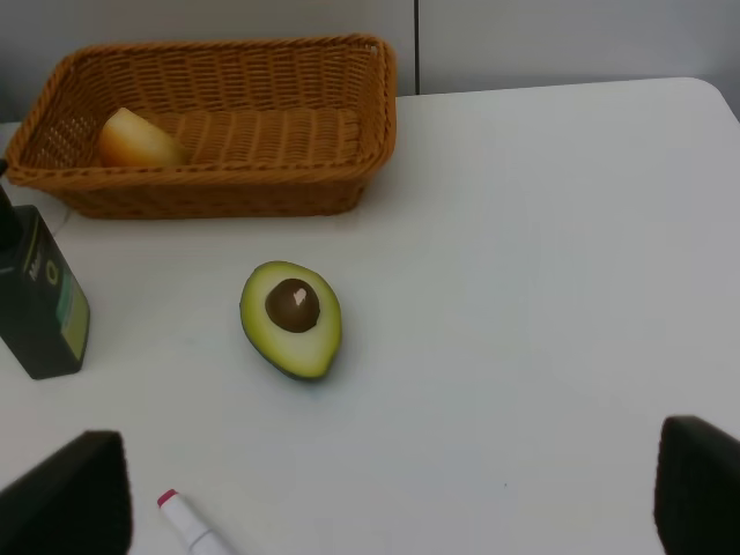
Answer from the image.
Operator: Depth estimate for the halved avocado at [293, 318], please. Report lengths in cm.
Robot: 44.0 cm
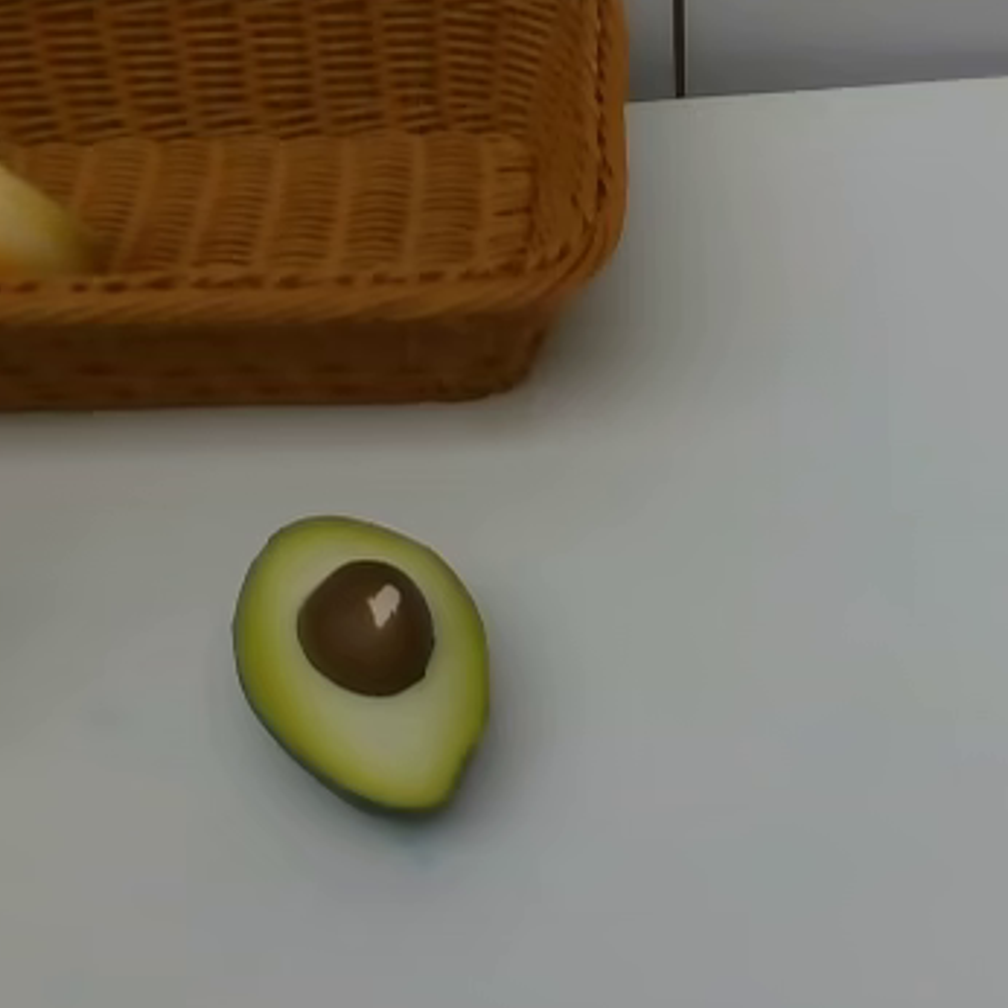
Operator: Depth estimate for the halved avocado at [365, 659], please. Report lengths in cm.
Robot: 44.0 cm
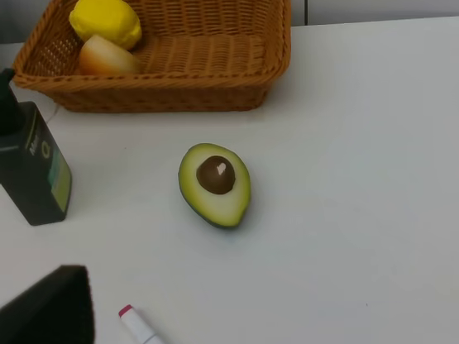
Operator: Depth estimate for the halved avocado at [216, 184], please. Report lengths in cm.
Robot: 44.1 cm
